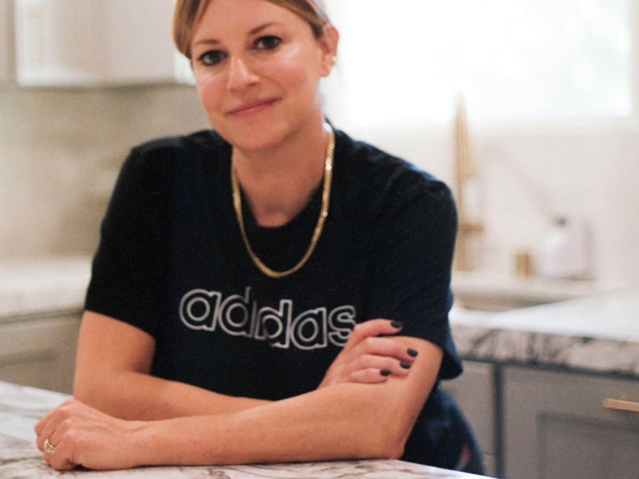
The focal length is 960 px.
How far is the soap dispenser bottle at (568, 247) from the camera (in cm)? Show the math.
Edge pixels: (564, 217), (564, 278)
True size ≈ 17.1 cm
Size in pixels = 278 - 217 = 61 px
Depth = focal length · true size / size in pixels = 960 · 17.1 / 61 = 269.1 cm
